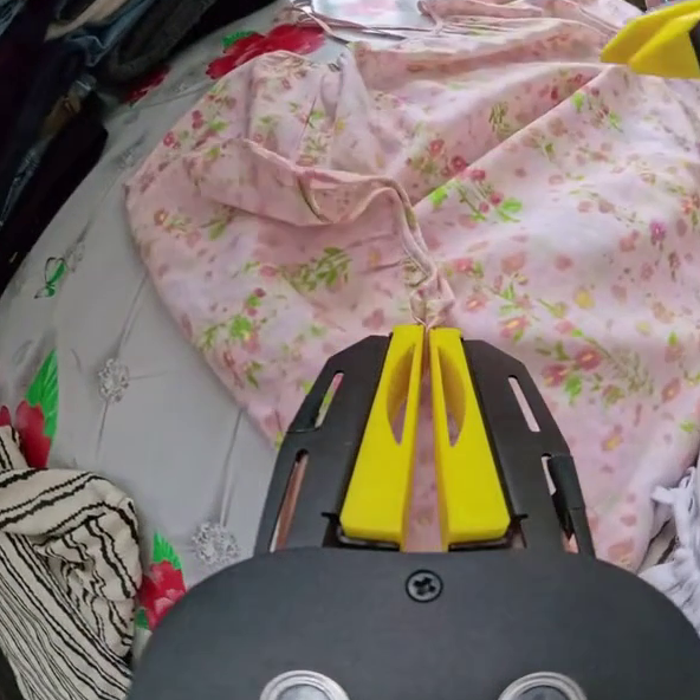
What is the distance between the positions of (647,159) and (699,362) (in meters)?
0.199

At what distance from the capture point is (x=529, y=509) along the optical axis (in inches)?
2.33

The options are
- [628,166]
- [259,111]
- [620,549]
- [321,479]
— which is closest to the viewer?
[321,479]

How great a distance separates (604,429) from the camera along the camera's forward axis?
159mm

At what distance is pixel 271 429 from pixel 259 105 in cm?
28.4

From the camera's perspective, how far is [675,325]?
15.4 centimetres

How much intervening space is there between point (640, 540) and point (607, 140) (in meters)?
0.349

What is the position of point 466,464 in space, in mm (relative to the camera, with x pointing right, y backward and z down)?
(26, -72, 27)

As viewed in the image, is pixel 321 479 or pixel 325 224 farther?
pixel 325 224

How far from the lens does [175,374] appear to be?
23.6 cm

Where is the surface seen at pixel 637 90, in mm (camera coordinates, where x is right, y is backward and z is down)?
(315, -208, -307)

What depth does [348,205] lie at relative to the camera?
215 millimetres

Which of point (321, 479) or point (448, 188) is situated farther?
point (448, 188)

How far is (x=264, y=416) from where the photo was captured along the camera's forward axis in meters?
0.211

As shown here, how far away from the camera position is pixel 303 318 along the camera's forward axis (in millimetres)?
216

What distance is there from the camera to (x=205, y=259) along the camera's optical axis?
241mm

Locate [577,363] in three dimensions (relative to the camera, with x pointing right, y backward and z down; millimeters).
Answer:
(134, -166, 10)

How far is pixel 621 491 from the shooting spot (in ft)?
0.491

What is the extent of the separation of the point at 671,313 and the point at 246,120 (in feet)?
1.355

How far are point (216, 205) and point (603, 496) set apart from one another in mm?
349

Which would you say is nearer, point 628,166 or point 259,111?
point 628,166

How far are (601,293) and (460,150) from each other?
6.31 inches

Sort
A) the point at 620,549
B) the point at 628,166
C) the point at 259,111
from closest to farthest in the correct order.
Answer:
the point at 620,549, the point at 628,166, the point at 259,111
